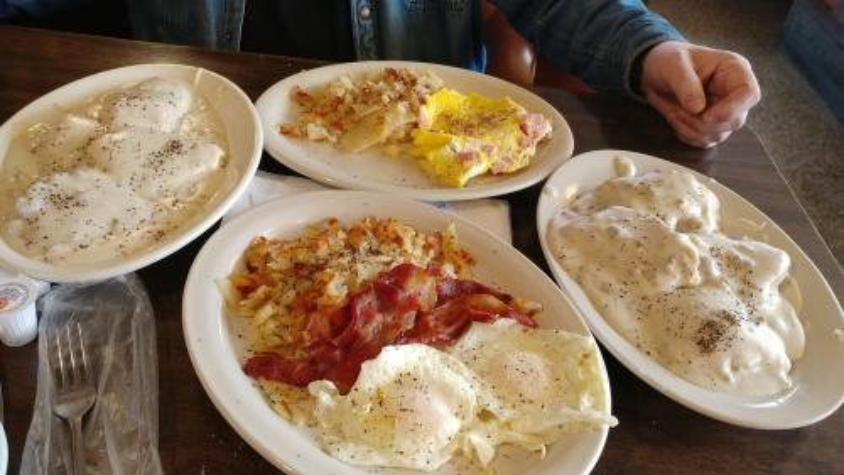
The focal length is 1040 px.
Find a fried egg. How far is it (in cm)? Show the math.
Location: (399, 409)
Edges: (318, 431), (478, 389)
Size in pixels = √((478 − 318)² + (431 − 389)²) = 165 px
Actual size ≈ 11.0 cm
Depth = focal length × actual size ÷ size in pixels = 1040 × 11.0 ÷ 165 = 69.3 cm
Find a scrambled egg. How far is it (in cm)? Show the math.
Location: (475, 136)
Edges: (414, 139), (549, 132)
Size in pixels = √((549 − 414)² + (139 − 132)²) = 135 px
Actual size ≈ 12.1 cm
Depth = focal length × actual size ÷ size in pixels = 1040 × 12.1 ÷ 135 = 93.2 cm
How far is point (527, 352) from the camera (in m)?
0.739
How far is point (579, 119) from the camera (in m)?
1.025
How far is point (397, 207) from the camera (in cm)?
83.2
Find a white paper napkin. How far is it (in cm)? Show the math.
Location: (297, 185)
Edges: (247, 188), (507, 215)
Size in pixels = √((507 − 247)² + (215 − 188)²) = 261 px
Actual size ≈ 21.9 cm
Depth = focal length × actual size ÷ size in pixels = 1040 × 21.9 ÷ 261 = 87.3 cm
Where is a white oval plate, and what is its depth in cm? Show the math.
Location: (404, 166)
Edges: (265, 132), (573, 149)
Size in pixels = √((573 − 265)² + (149 − 132)²) = 308 px
Actual size ≈ 26.9 cm
Depth = focal length × actual size ÷ size in pixels = 1040 × 26.9 ÷ 308 = 90.8 cm
